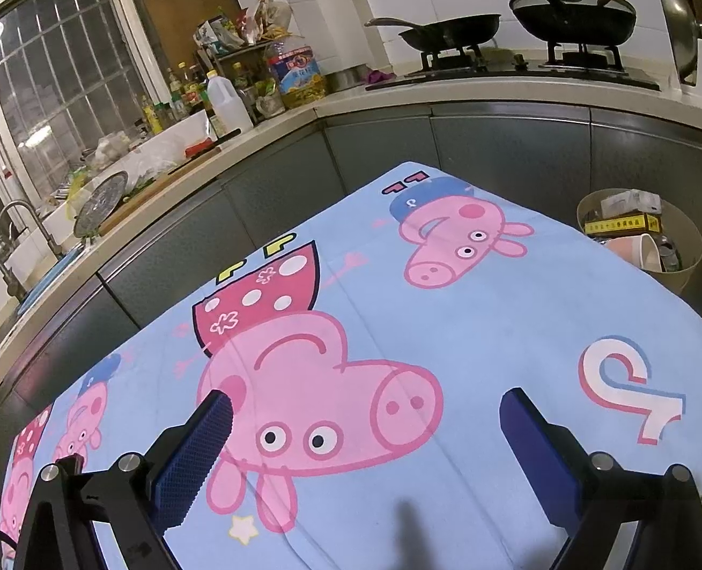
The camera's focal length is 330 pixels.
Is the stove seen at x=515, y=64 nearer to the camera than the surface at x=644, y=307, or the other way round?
surface at x=644, y=307

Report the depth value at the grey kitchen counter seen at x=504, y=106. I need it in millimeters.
561

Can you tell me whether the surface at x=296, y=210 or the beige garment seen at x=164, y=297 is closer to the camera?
not in this picture

